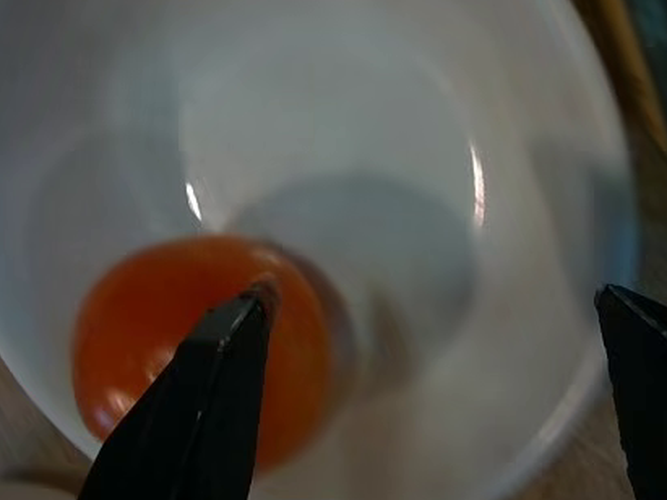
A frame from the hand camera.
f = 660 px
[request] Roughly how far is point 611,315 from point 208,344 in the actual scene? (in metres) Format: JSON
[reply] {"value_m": 0.060}
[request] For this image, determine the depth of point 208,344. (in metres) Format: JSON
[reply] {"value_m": 0.086}
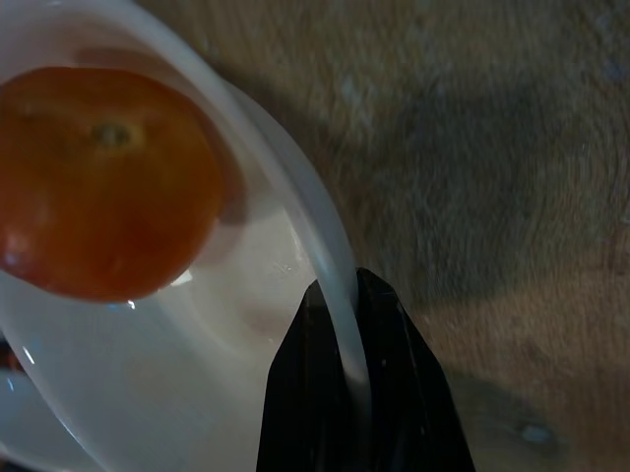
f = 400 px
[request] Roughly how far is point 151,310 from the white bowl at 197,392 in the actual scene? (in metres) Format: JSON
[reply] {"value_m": 0.038}
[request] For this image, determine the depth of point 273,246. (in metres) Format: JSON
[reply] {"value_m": 0.132}
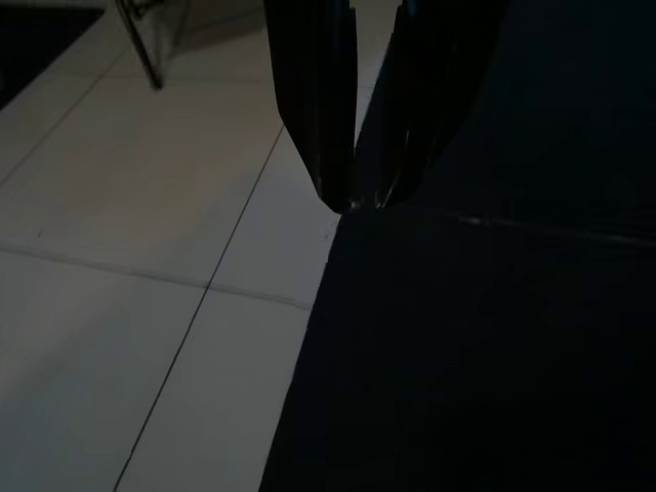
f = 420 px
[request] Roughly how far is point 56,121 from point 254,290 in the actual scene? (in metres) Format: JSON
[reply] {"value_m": 0.622}
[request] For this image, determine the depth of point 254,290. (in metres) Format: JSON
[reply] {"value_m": 0.566}
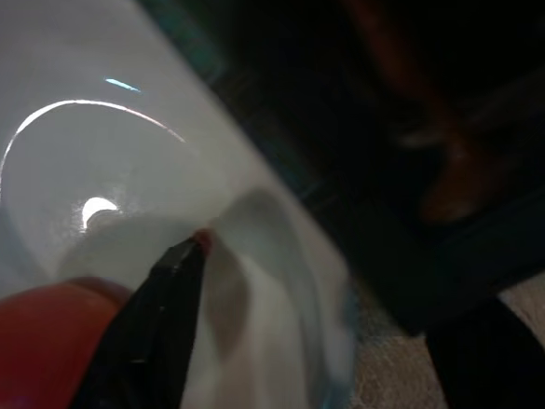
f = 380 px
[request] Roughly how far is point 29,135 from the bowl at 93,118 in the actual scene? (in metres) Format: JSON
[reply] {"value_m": 0.022}
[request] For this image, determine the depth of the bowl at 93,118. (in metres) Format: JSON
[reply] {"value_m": 0.117}
